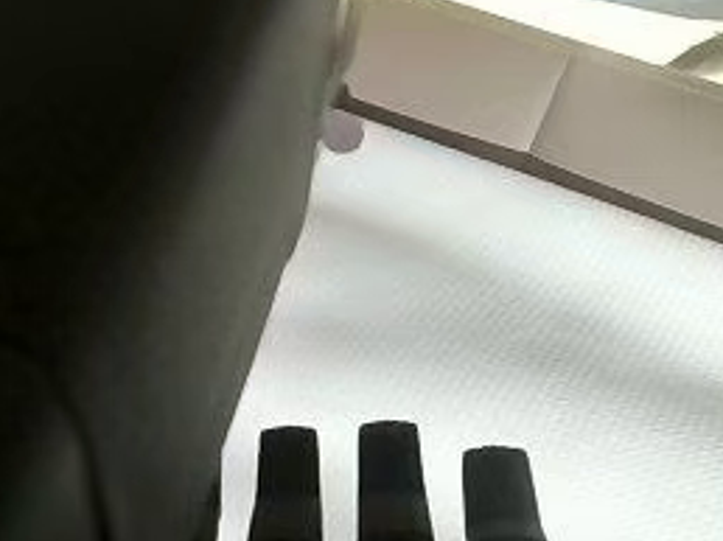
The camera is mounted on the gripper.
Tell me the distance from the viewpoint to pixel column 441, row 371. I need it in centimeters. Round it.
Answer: Estimated at 38 cm.
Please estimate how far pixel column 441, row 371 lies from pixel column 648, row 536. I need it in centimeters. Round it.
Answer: Roughly 11 cm in a straight line.
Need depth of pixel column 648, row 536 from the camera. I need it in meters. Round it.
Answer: It's roughly 0.34 m from the lens.
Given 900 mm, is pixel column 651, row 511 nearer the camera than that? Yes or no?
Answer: Yes
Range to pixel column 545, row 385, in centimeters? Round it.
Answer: 38 cm from the camera.
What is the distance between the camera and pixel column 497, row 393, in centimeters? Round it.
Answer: Around 38 cm.
